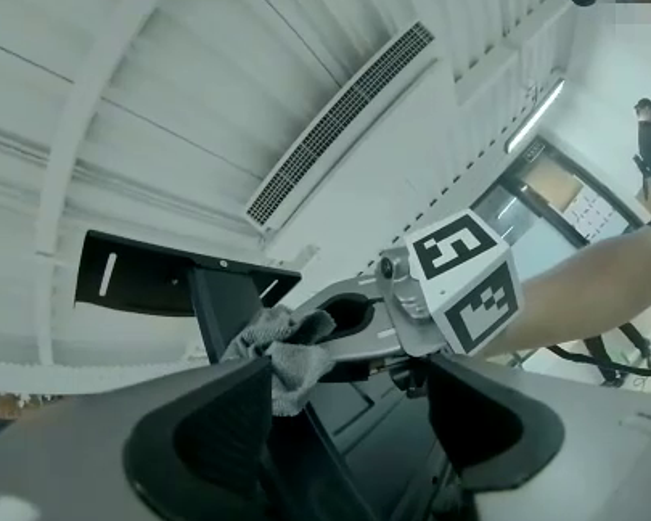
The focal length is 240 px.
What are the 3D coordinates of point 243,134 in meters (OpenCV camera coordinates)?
(-0.453, -0.668, 1.188)

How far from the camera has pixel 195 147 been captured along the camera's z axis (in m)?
1.109

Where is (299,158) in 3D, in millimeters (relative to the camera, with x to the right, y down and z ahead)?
(-140, -522, 1186)

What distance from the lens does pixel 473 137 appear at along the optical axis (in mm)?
2315

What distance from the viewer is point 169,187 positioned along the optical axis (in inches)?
47.16

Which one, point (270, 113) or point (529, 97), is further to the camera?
point (529, 97)

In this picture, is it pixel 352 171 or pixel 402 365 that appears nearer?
pixel 402 365

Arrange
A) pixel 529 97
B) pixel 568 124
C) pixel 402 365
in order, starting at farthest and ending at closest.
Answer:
pixel 568 124 > pixel 529 97 > pixel 402 365

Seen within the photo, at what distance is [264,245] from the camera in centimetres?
159.8

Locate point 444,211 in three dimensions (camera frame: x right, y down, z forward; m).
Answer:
(1.706, -0.697, 3.185)

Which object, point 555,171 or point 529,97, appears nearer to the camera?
point 529,97

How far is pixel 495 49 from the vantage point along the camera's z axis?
132.5cm

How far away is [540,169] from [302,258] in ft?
11.689

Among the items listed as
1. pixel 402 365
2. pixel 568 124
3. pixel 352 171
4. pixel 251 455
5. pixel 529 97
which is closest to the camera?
pixel 251 455

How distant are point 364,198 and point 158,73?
54.41 inches

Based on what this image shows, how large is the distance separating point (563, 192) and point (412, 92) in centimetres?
313.7

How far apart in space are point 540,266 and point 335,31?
11.814ft

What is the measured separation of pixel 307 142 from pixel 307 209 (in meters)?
0.423

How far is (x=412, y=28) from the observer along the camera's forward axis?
2.746ft

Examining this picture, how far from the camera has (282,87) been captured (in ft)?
3.531

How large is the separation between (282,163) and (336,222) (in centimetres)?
64.0

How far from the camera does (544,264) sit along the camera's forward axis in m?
2.571

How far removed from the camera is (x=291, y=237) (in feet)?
5.174
